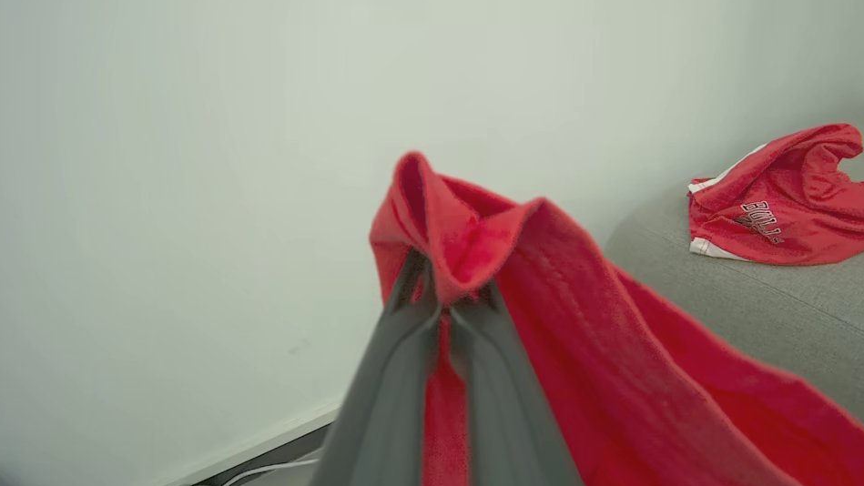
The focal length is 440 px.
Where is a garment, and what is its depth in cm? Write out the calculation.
Position in the image: (782, 214)
Endpoints: (772, 141), (813, 264)
Size in the image = √((813 − 772)² + (264 − 141)²) = 130 px
Physical size ≈ 13.0 cm
Depth = focal length × physical size ÷ size in the image = 440 × 13.0 ÷ 130 = 44.0 cm
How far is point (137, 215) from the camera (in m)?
0.479
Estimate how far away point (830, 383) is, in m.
0.374
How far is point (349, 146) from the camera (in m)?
0.553
